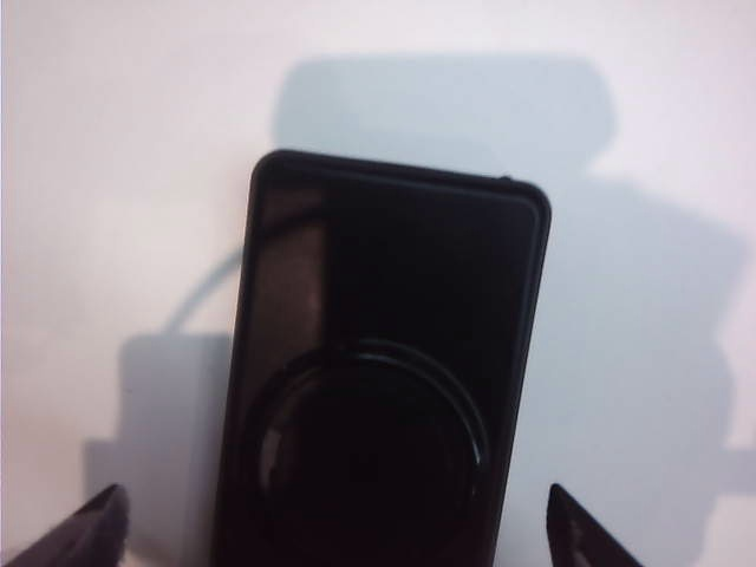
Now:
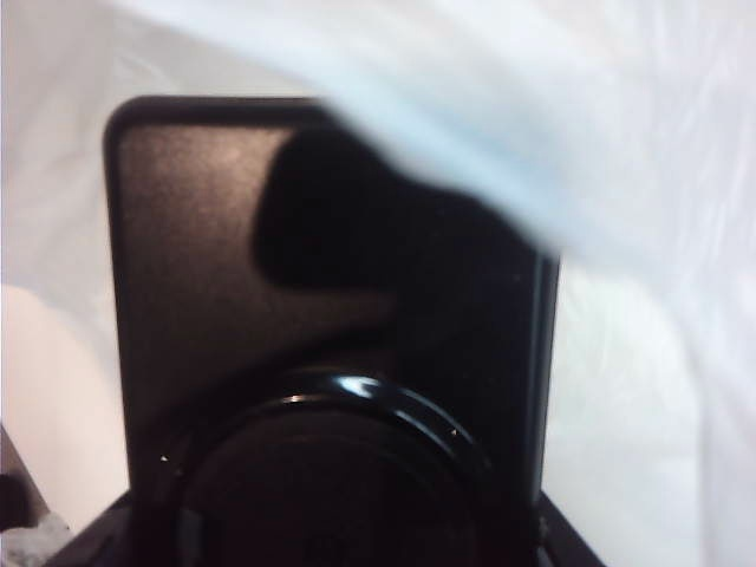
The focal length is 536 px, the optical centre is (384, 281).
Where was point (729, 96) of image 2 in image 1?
out of view
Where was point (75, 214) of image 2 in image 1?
out of view
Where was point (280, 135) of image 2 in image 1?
moved
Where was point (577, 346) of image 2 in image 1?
out of view
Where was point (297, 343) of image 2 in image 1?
moved
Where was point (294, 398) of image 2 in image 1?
moved
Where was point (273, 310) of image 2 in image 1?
moved
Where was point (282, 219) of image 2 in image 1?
moved
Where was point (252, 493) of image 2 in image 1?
moved
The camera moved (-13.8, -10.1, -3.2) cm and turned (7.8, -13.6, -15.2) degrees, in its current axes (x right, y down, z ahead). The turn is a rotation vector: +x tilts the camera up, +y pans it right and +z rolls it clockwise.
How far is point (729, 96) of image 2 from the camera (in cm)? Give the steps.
Same point in image 1: out of view, so can't triangulate
Depth by eye ≈ 18.9 cm
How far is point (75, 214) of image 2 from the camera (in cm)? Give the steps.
Same point in image 1: out of view, so can't triangulate
Depth by eye ≈ 26.3 cm
